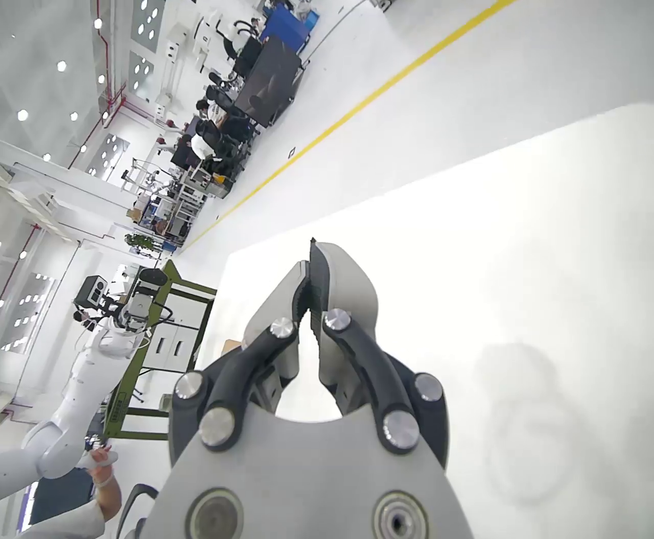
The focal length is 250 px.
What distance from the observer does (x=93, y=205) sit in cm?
400.6

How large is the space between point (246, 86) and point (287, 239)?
108.84 inches

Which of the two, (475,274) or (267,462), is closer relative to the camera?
(267,462)

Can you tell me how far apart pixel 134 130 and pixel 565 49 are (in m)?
7.162

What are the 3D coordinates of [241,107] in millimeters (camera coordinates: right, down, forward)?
(-952, -1693, 2635)

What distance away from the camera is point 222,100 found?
111.21 inches

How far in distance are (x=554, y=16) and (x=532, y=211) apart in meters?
1.481

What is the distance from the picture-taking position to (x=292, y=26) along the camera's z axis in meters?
2.920

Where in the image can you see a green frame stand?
(154, 315)

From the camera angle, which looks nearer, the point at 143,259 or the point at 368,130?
the point at 368,130

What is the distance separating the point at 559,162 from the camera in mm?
214

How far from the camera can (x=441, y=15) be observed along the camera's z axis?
1.523m

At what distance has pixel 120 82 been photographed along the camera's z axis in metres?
4.743

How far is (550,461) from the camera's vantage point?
152 mm

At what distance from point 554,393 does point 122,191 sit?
5.872 meters

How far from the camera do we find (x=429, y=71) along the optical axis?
1409mm

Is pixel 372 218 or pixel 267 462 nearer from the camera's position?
pixel 267 462

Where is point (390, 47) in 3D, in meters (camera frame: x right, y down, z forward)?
(0.492, -1.661, 1.814)
